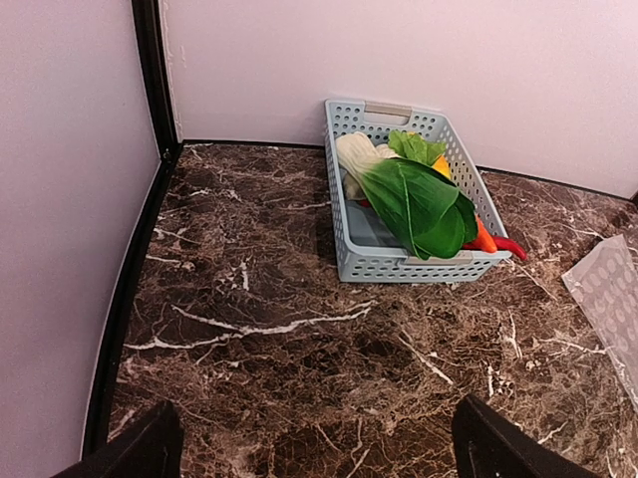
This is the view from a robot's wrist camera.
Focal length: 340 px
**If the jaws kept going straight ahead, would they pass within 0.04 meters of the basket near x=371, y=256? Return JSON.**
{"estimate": false}

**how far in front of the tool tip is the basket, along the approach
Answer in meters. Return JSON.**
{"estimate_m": 0.237}

